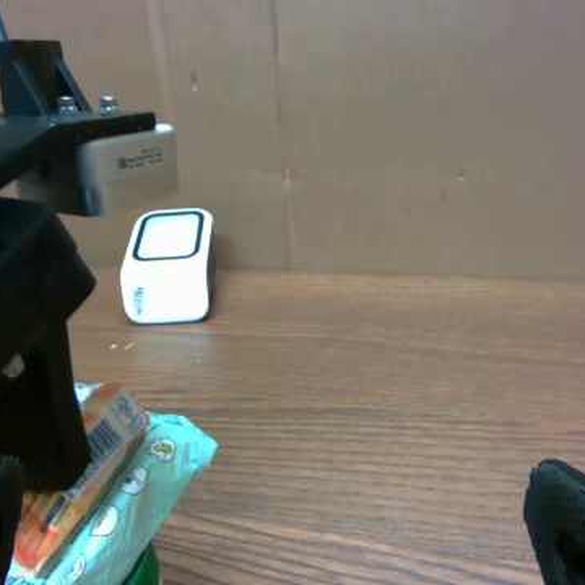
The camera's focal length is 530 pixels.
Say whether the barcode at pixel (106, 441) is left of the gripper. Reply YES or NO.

YES

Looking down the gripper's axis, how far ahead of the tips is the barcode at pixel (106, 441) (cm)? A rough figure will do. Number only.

8

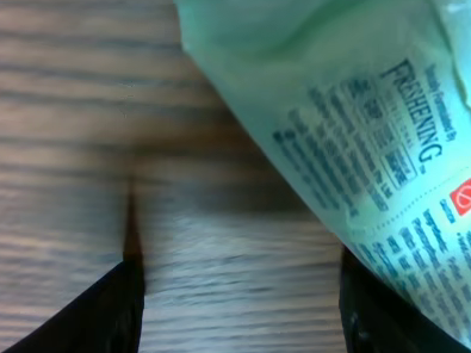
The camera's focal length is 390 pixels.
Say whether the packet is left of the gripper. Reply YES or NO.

NO

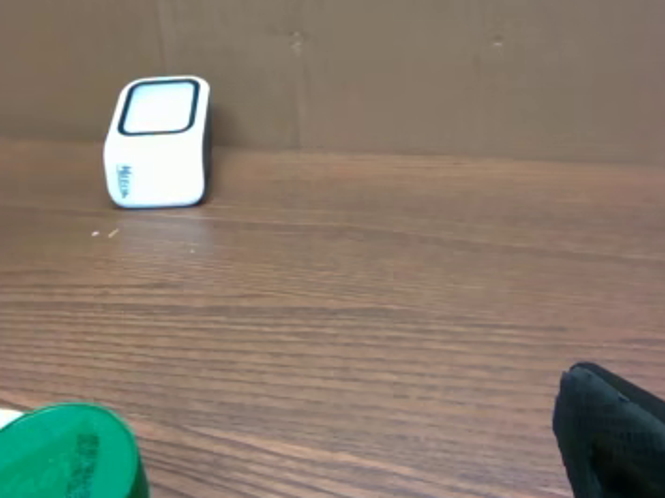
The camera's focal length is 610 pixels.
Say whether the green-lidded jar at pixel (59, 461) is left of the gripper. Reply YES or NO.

YES

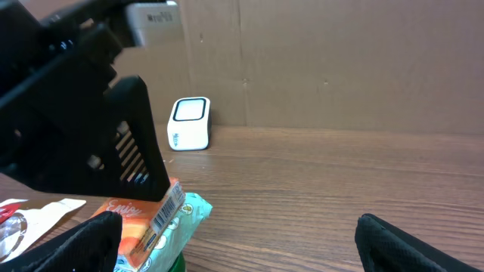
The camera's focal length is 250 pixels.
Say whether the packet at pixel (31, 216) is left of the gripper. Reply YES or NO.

YES

